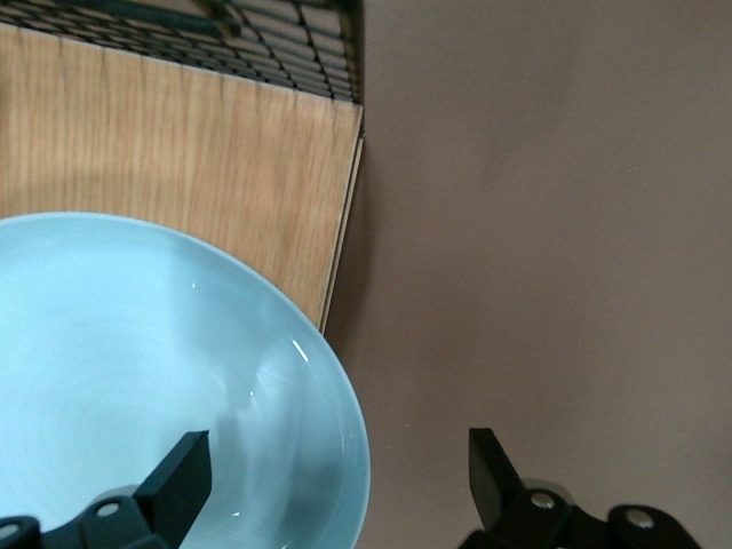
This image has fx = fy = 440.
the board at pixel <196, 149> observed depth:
151 mm
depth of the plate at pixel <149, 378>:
167 mm
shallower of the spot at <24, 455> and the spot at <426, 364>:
the spot at <24, 455>
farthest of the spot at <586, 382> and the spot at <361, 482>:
the spot at <586, 382>
